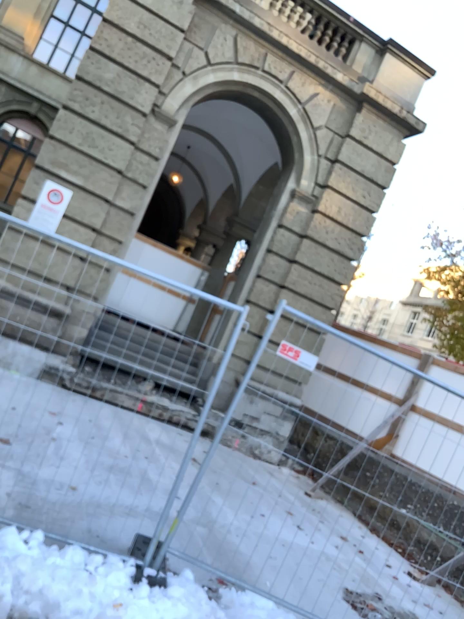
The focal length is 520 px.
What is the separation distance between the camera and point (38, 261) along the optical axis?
10.8ft

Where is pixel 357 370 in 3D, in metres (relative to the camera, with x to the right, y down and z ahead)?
(0.86, 0.46, 3.56)

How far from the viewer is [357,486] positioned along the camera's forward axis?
11.6 ft

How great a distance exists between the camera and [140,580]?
3279mm

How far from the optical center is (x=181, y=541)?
4.20 metres

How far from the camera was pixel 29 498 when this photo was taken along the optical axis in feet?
13.1

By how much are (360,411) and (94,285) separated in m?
1.96

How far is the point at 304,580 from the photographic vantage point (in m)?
3.99

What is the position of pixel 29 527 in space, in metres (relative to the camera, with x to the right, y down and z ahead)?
(-1.47, 1.63, 3.79)

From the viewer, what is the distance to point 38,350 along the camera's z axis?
3350mm

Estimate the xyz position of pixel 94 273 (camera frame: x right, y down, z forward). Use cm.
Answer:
(-88, -19, 334)

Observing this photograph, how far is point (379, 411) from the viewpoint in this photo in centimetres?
353

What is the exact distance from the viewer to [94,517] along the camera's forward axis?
163 inches

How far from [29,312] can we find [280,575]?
2.84 m
